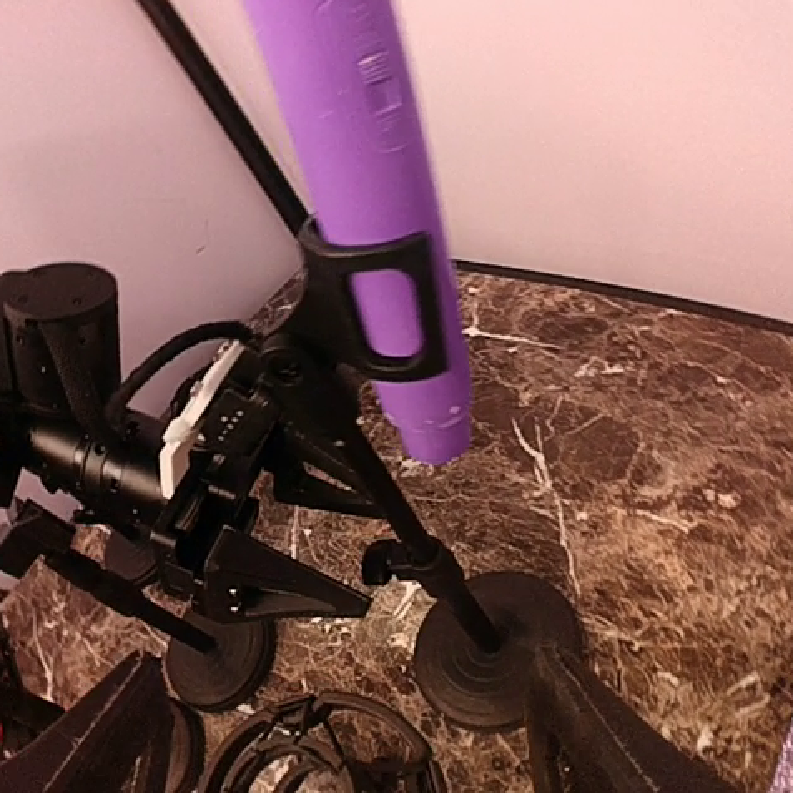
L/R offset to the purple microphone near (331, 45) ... left by 0.4 cm
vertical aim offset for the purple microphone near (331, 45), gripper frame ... up by 10.9 cm
